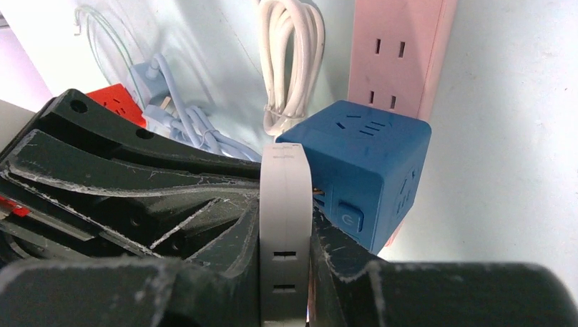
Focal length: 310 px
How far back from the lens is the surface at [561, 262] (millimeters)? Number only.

170

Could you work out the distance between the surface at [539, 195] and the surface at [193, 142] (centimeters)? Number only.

26.0

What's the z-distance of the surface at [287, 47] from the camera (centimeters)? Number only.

20.5

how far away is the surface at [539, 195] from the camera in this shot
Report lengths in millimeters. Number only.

161

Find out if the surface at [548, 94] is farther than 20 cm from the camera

nope

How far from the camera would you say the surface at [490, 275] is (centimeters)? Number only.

3.3

